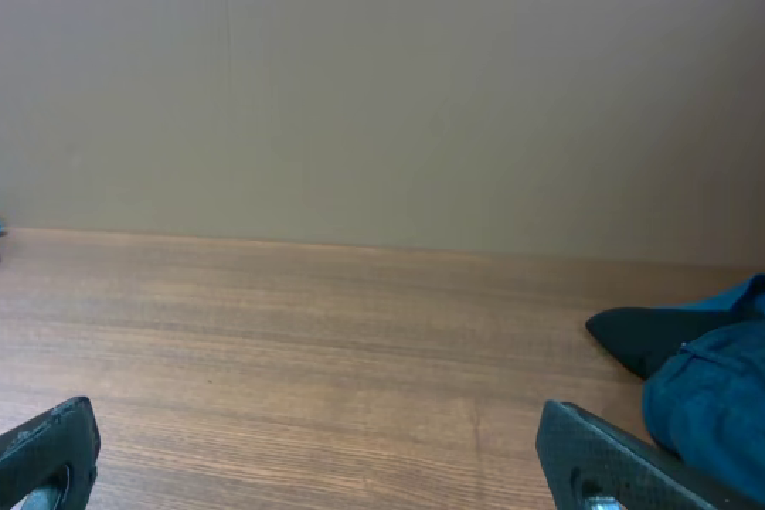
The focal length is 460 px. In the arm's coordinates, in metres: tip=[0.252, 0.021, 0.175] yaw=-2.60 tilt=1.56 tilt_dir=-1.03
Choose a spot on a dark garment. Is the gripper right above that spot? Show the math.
Dark garment: pixel (716, 394)
Spot straight below the gripper: below the picture
Gap right in the picture ~ 0.250 m
Gap up in the picture ~ 0.158 m
Picture right, in the arm's axes = (cos(yaw), sin(yaw)) = (cos(-2.60), sin(-2.60)) = (-0.857, -0.516)
Picture up, in the arm's axes = (-sin(yaw), cos(yaw)) = (0.516, -0.857)
Move = gap right * picture right + gap up * picture up = 0.250 * (-0.857, -0.516) + 0.158 * (0.516, -0.857) = (-0.133, -0.264) m
Target = tip + move = (0.252, 0.021) + (-0.133, -0.264) = (0.119, -0.243) m
Length of the move = sqrt((-0.133)**2 + (-0.264)**2) = 0.296 m
Lined up (within 0.02 m)? 0.296 >= 0.02, so no
